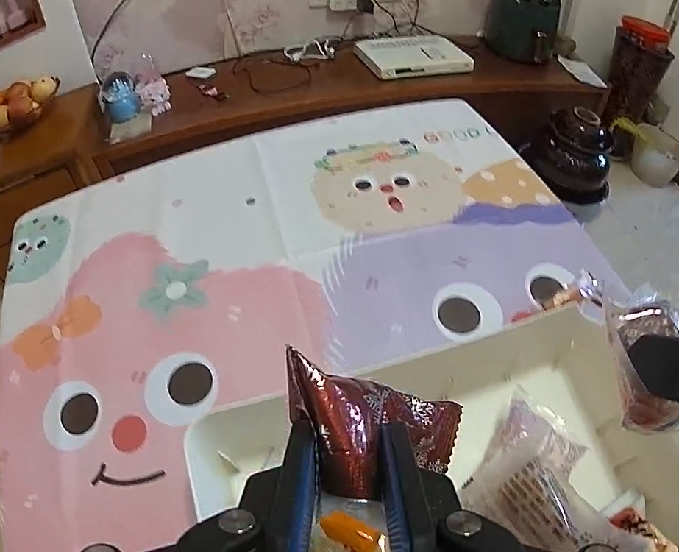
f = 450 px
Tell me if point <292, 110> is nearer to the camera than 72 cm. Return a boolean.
false

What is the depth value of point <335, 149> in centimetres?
55.3

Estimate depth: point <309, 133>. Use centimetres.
57.7

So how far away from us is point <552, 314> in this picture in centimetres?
30.2

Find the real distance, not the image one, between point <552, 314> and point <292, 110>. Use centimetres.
104.9

